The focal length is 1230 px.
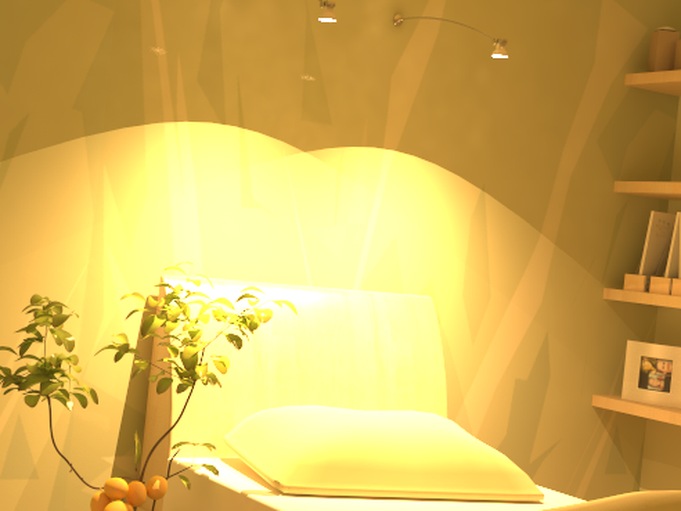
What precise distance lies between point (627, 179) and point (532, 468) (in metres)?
1.14

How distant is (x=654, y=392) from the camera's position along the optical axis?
15.1ft

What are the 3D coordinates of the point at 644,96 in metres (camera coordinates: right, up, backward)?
(1.14, 0.60, -4.78)

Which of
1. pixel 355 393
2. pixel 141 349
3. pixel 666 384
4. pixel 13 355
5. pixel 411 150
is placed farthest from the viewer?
pixel 666 384

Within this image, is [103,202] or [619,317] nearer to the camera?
[103,202]

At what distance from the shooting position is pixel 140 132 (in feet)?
11.7

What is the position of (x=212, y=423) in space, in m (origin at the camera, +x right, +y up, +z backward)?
(-0.37, -0.49, -3.55)

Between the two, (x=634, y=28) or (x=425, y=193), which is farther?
(x=634, y=28)

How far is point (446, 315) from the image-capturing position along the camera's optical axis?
430 cm

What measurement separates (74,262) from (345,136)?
1.02 metres

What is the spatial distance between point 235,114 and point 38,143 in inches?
25.8

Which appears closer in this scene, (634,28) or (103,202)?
(103,202)

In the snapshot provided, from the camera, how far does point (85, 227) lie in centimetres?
349

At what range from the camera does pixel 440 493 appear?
331 centimetres

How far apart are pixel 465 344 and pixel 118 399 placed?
1.33m

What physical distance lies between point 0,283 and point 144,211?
0.49 meters

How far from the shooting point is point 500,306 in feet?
14.5

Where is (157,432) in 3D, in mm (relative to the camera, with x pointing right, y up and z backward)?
(-531, -514, -3535)

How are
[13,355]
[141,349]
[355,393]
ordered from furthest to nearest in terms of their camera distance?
[355,393] → [141,349] → [13,355]

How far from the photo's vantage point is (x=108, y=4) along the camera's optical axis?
3.49 meters

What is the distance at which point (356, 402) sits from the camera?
3.86 m

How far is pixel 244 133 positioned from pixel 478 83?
0.96 meters

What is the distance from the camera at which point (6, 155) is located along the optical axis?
3339 millimetres
